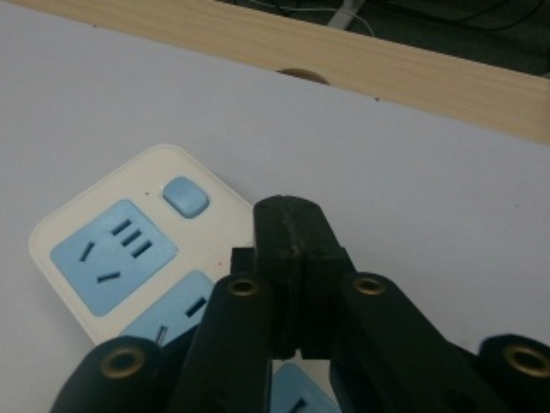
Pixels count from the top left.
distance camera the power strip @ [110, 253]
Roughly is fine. 13cm
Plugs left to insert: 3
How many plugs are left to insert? There are 3 plugs left to insert.
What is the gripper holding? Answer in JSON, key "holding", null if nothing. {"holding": null}
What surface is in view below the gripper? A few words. a pale, plain tabletop
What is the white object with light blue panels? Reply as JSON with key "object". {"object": "power strip"}
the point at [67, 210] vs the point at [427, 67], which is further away The point at [427, 67]
